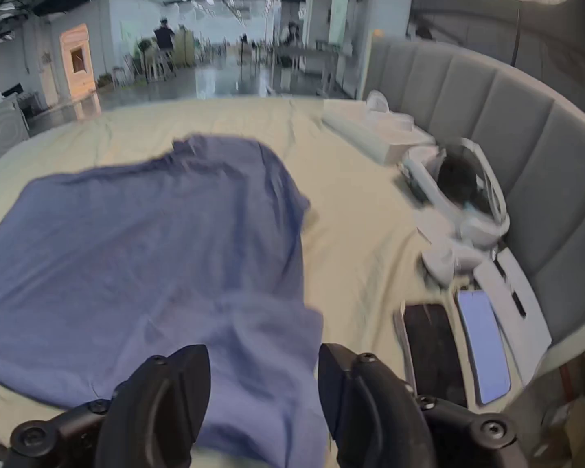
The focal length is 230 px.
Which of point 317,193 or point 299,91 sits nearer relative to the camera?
point 317,193

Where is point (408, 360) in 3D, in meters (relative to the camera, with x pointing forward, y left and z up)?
(0.205, -0.128, -0.129)

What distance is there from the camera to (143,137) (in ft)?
1.62

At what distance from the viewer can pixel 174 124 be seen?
0.56 metres

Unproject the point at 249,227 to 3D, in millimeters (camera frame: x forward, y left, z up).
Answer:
(311, 58, 10)

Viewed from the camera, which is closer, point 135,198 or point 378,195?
point 135,198

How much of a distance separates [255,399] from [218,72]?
18.530 feet

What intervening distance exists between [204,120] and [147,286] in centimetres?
54.0

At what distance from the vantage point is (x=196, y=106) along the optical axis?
69.9cm

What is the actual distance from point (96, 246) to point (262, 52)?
6.59m

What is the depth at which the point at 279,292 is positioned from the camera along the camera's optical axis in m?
0.25

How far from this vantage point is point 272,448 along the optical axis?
135 millimetres

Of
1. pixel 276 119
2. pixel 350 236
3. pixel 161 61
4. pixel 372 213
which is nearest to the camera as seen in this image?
pixel 350 236

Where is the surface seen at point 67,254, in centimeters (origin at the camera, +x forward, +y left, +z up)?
(22.5, 32.2, -2.4)

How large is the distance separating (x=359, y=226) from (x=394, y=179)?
207 millimetres

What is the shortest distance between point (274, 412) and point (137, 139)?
64.6 centimetres

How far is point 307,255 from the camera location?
0.947 ft

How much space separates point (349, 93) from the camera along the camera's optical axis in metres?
3.35

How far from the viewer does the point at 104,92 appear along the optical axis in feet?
11.60

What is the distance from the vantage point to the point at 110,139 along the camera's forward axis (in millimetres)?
488

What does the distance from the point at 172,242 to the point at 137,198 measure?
13.3 cm

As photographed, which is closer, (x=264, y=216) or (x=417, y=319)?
(x=417, y=319)

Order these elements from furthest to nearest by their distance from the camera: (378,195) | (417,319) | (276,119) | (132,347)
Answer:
(276,119) → (378,195) → (417,319) → (132,347)
